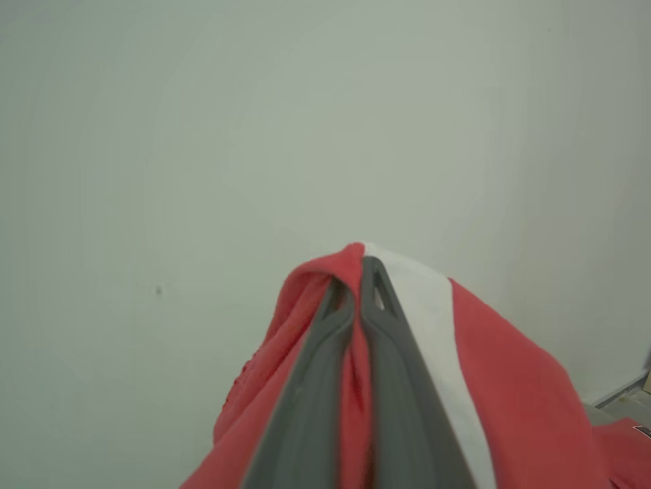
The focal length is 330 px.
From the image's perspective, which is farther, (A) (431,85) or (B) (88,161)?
(A) (431,85)

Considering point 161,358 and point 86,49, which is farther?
point 161,358

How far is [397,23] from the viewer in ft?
1.402

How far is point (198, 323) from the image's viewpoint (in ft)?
1.283

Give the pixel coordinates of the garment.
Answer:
(502,394)

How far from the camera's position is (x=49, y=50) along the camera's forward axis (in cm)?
30.2

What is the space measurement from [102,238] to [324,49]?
0.318 metres

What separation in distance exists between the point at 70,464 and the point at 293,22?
551 mm

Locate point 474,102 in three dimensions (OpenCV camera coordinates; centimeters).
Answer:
(22.7, -21.7, 49.2)

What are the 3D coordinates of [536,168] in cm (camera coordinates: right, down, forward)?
(38.3, -13.8, 57.0)

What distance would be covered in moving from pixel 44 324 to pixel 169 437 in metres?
0.191

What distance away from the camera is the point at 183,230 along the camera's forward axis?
36.9 cm

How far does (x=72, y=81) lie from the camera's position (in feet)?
1.025

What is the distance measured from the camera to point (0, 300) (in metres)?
0.315

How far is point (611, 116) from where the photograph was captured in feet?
2.027

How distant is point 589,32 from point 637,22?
0.354ft

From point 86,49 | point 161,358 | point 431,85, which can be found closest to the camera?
point 86,49

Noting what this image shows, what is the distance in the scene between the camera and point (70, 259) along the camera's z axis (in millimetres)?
332
